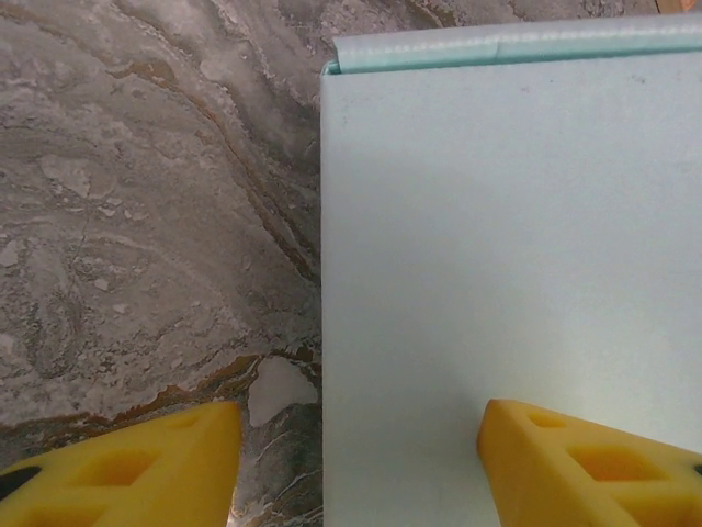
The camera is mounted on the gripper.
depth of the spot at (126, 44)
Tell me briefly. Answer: 10.6 centimeters or so.
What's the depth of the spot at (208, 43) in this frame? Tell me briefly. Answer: Somewhere near 11.8 centimeters.
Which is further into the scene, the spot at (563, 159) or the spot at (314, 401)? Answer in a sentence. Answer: It would be the spot at (314, 401).
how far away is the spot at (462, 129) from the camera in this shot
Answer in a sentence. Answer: The spot at (462, 129) sits about 9.9 centimeters away.
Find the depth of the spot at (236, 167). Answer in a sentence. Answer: The spot at (236, 167) sits about 12.0 centimeters away.
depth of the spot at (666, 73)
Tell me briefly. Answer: 9.7 centimeters, roughly.
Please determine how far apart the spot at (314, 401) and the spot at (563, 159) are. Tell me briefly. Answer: Around 9.4 centimeters, point to point.
